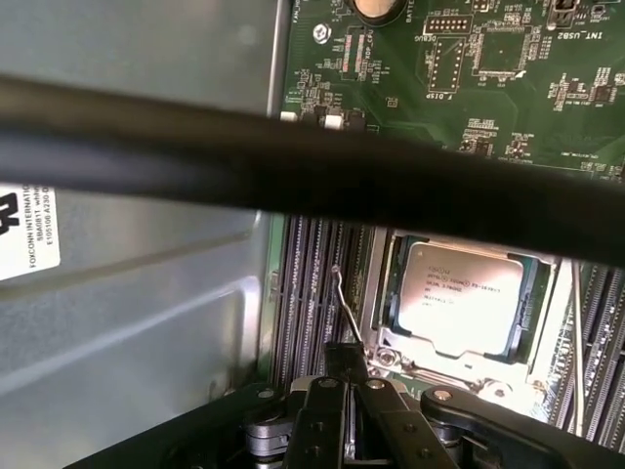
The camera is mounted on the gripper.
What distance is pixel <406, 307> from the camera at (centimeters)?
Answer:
16.1 centimeters
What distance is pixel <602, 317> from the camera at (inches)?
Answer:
5.4 inches
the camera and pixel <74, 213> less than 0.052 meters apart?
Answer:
no
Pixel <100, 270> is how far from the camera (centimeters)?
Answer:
11.0 centimeters
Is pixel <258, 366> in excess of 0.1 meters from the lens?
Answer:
yes
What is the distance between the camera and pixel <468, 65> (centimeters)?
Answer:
14.5 centimeters
